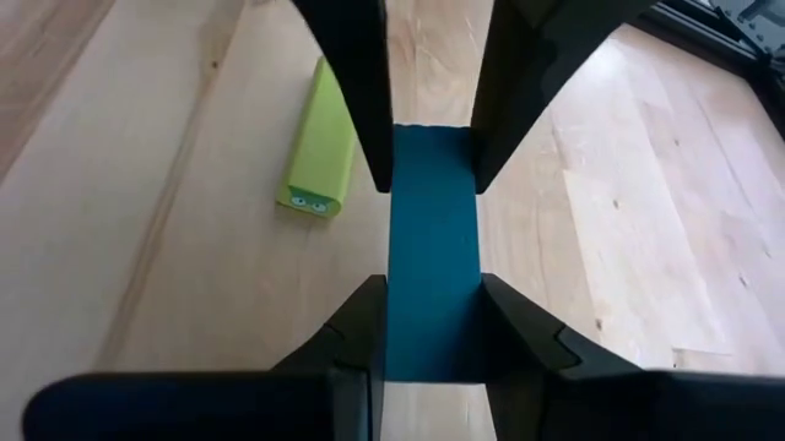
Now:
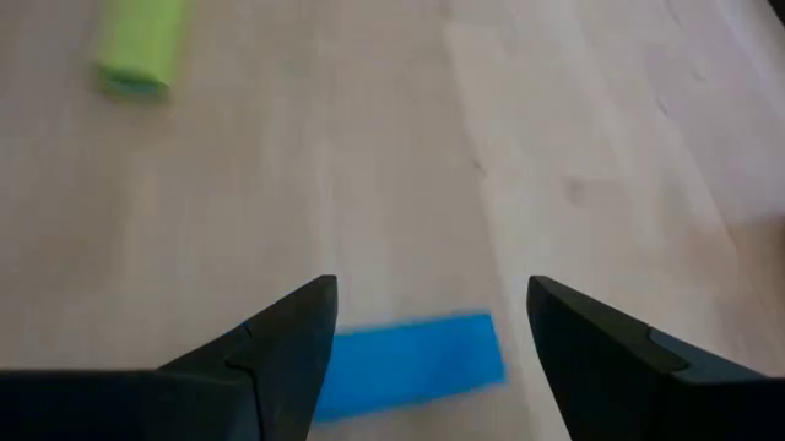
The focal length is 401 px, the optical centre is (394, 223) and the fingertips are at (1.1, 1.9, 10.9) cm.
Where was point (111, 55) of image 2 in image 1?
[293, 178]
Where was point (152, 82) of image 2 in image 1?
[329, 202]
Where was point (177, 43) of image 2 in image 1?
[350, 169]
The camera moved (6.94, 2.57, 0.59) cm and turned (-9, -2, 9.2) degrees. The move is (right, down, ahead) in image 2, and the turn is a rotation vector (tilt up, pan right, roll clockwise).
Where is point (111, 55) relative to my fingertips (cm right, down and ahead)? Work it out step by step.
Same point in image 1: (293, 178)
Lens distortion: small
Corrected for the turn = (293, 178) rotated by (9, 2, -9.2) degrees = (294, 130)
Disparity in x = 294 − 111 = 183 px
Pixels from centre = 294 − 394 = -100 px
Depth = (focal length × move right − pixels from centre × move ahead) ÷ disparity = (401 × 6.94 − (-100) × 0.59) ÷ 183 = (2782.94 − (-59)) ÷ 183 = 2841.94 ÷ 183 = 15.5 cm
Right of the camera ≈ -11.1 cm
Down from the camera ≈ -6.6 cm
From the fingertips = (right, down, depth) − fingertips = (-11.1, -6.6, 15.5) − (1.1, 1.9, 10.9) = (-12.2, -8.5, 4.6) cm
Would closing now pinch that exact spot? no
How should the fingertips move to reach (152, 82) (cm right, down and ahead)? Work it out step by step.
Same point in image 1: (329, 202)
Lens distortion: small
Corrected for the turn = (329, 202) rotated by (9, 2, -9.2) degrees = (335, 148)
Disparity in x = 335 − 152 = 183 px
Pixels from centre = 335 − 394 = -59 px
Depth = (focal length × move right − pixels from centre × move ahead) ÷ disparity = (401 × 6.94 − (-59) × 0.59) ÷ 183 = (2782.94 − (-34.81)) ÷ 183 = 2817.75 ÷ 183 = 15.4 cm
Right of the camera = (x − centre x) × depth ÷ focal length = (152 − 394) × 15.4 ÷ 401 = -9.3 cm
Down from the camera = (y − centre y) × depth ÷ focal length = (82 − 223) × 15.4 ÷ 401 = -5.4 cm
From the fingertips = (right, down, depth) − fingertips = (-9.3, -5.4, 15.4) − (1.1, 1.9, 10.9) = (-10.4, -7.3, 4.5) cm
Would closing now pinch that exact spot? no
